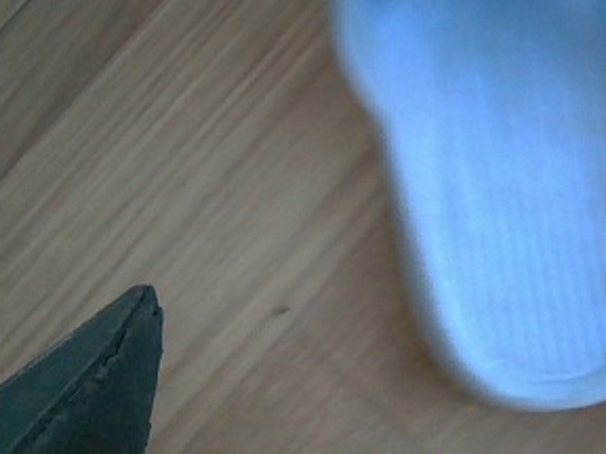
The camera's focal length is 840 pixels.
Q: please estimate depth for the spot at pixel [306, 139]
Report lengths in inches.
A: 10.5 in
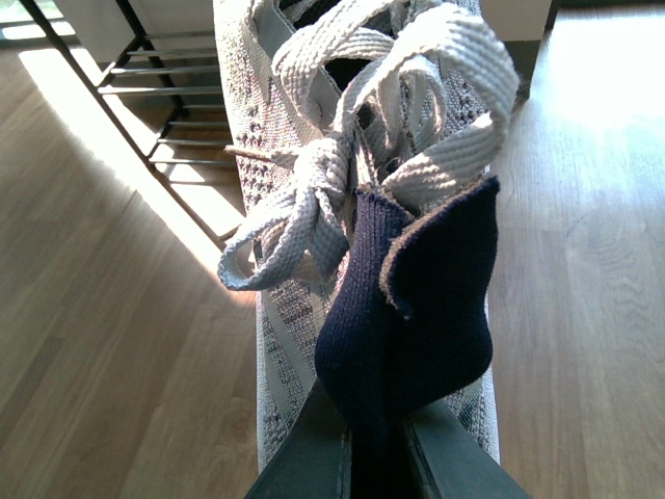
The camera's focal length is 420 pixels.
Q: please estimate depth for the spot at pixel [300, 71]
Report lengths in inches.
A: 3.4 in
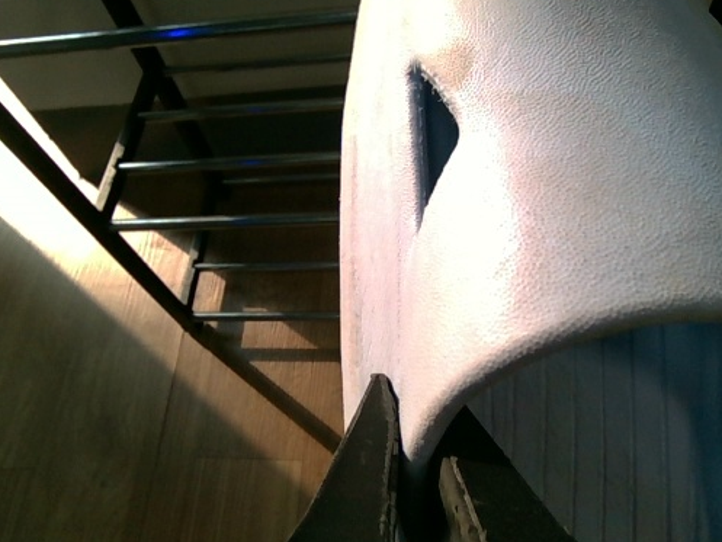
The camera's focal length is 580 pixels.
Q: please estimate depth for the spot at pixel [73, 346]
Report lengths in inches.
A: 27.0 in
